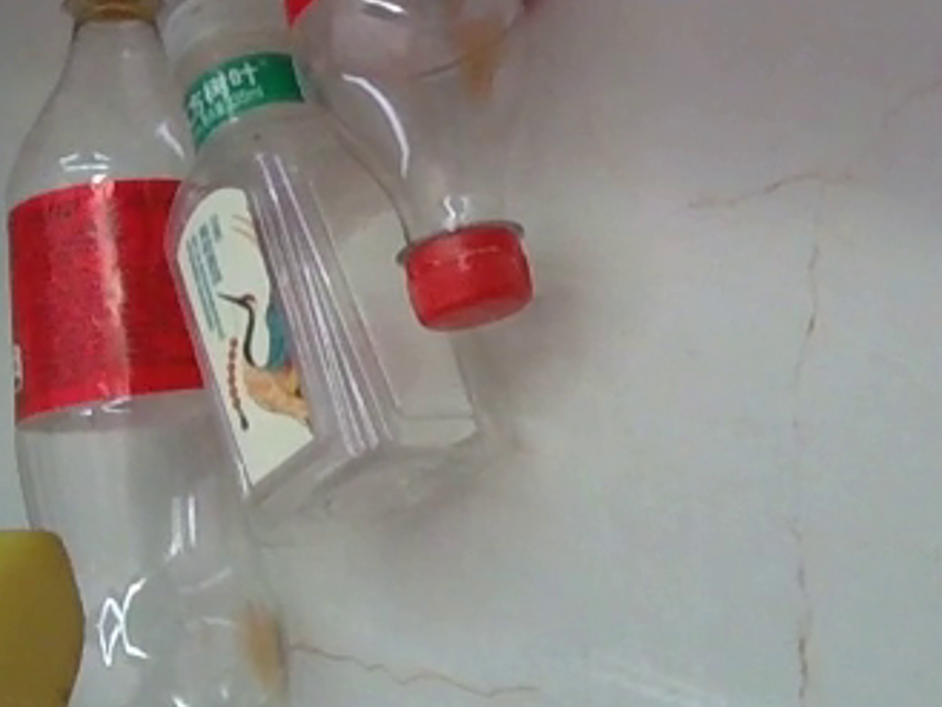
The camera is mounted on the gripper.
the green label sideways distance from gripper: 0.105 meters left.
